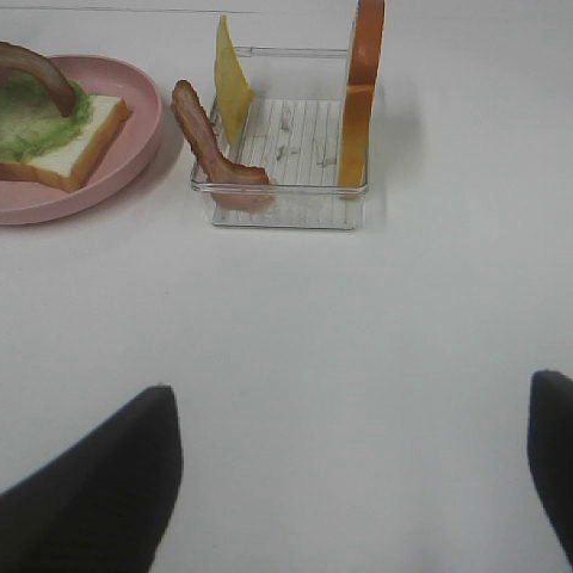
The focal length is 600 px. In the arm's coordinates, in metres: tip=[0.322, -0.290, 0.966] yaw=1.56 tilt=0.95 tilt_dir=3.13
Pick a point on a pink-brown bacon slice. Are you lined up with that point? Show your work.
Pink-brown bacon slice: at (191, 116)
Where the gripper would land if lowered vertically: below the image
Gap right in the image ≈ -0.106 m
Gap up in the image ≈ 0.295 m
Image right, in the arm's axes = (cos(yaw), sin(yaw)) = (cos(1.56), sin(1.56)) = (0.011, 1.000)
Image up, in the arm's axes = (-sin(yaw), cos(yaw)) = (-1.000, 0.011)
Move = gap right * image right + gap up * image up = -0.106 * (0.011, 1.000) + 0.295 * (-1.000, 0.011) = (-0.296, -0.103) m
Target = tip + move = (0.322, -0.290) + (-0.296, -0.103) = (0.026, -0.393) m
Distance to move = sqrt((-0.296)^2 + (-0.103)^2) = 0.313 m
Lined up (within 0.02 m)? 0.313 >= 0.02, so no
